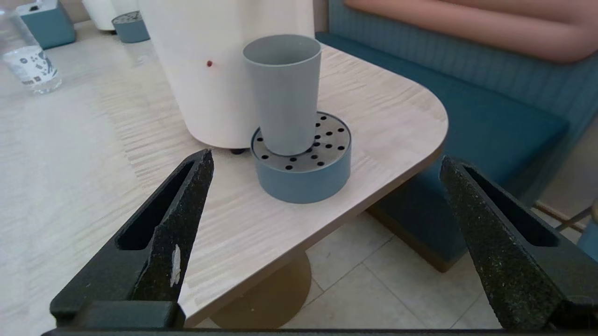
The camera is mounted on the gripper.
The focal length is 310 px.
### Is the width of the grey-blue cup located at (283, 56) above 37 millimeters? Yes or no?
yes

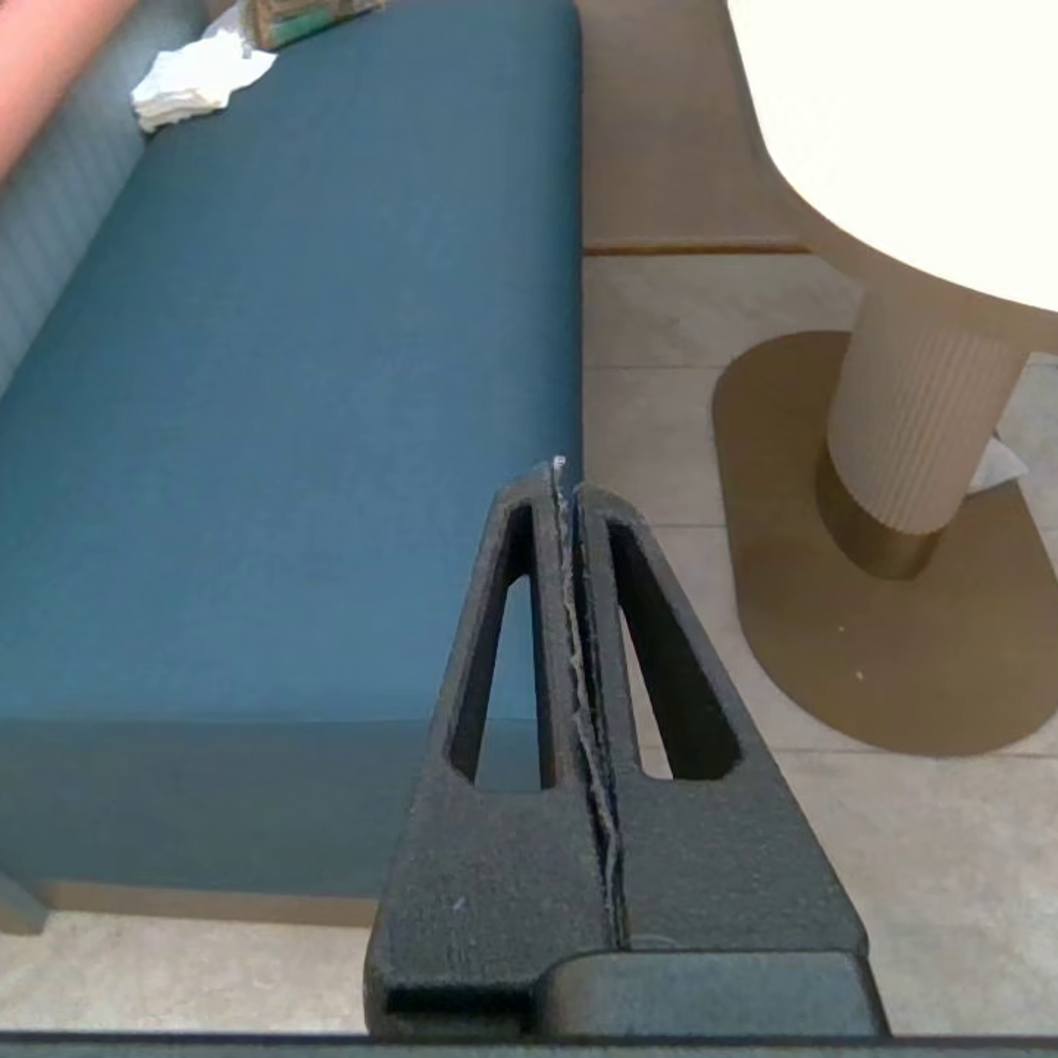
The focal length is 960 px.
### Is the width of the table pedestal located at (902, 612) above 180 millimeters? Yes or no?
yes

